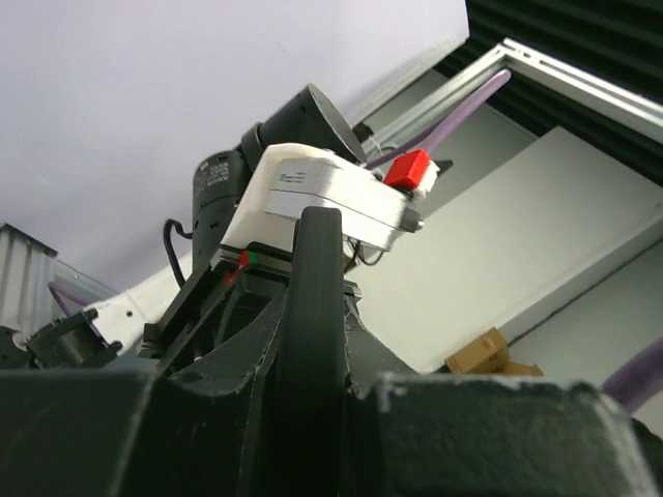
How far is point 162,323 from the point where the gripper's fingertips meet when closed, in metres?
0.103

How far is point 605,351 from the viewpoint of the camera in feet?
7.165

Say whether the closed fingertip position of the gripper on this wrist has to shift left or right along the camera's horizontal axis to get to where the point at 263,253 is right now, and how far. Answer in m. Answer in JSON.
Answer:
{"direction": "left", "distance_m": 0.024}

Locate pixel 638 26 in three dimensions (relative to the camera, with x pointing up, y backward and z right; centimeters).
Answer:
(104.0, -185.0, 141.8)

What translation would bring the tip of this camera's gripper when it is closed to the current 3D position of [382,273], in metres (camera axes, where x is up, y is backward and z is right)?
(-0.121, -2.590, 0.363)

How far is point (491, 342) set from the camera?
2124 millimetres

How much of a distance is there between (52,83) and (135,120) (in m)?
0.120

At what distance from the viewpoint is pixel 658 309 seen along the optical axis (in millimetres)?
2215

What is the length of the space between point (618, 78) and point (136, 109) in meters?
2.497

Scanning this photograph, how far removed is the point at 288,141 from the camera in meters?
0.220

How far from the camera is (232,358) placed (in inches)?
3.33

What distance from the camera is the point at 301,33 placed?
712 mm

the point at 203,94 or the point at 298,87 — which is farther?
the point at 298,87

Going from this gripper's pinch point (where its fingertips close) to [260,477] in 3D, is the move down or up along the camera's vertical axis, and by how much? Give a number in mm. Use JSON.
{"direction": "down", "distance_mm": 17}

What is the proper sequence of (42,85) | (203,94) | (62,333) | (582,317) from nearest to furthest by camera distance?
(62,333)
(42,85)
(203,94)
(582,317)

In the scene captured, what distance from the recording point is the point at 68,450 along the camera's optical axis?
30 millimetres

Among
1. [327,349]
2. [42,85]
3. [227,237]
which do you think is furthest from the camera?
[42,85]

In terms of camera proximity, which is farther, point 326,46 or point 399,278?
point 399,278

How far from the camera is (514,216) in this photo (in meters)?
2.630

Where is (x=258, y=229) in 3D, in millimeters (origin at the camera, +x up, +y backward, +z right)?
(10, -171, -30)

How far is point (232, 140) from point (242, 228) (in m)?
0.651

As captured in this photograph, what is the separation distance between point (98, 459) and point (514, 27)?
3176 mm

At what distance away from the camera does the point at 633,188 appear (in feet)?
7.948

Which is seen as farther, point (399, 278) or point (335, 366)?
point (399, 278)

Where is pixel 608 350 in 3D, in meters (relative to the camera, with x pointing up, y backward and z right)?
(-0.527, -2.181, 1.513)

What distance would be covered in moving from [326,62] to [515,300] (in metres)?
1.992

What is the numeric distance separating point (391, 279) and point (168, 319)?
2542 mm
